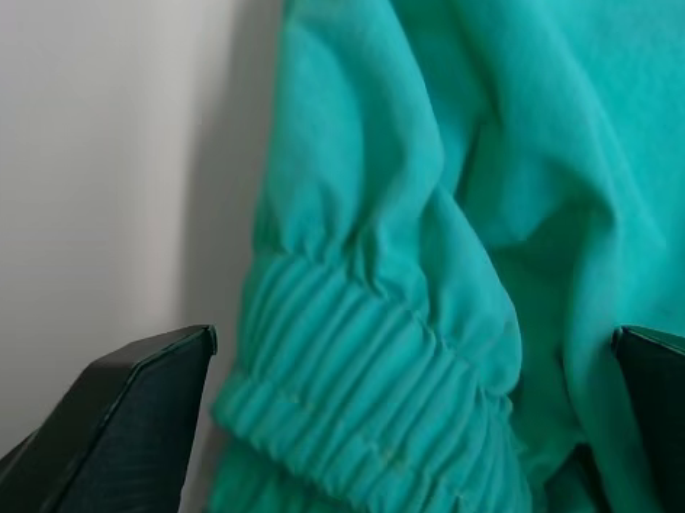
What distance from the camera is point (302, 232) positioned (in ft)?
0.283

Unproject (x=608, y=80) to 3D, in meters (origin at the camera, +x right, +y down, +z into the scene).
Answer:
(0.051, -0.034, 0.105)

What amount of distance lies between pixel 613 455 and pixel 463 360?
0.103ft

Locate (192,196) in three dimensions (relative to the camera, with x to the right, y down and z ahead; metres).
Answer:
(-0.029, -0.012, 0.115)

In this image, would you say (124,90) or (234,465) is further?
(124,90)

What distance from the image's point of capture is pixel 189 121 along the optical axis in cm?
12.1

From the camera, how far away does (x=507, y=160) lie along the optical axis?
95 mm

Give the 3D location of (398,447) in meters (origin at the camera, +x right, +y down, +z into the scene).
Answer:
(0.007, 0.025, 0.074)

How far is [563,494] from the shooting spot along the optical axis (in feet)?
0.297

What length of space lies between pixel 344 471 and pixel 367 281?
0.026m

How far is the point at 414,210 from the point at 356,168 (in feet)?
0.038

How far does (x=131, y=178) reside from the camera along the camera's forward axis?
4.56 inches

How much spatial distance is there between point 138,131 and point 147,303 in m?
0.038

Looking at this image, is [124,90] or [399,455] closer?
[399,455]

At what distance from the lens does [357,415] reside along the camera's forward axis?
7.5 cm

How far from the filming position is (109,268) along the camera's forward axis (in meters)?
0.108

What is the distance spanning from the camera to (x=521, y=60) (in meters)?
0.094

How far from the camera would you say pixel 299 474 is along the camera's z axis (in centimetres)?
7.3

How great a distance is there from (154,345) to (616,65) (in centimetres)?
9.6
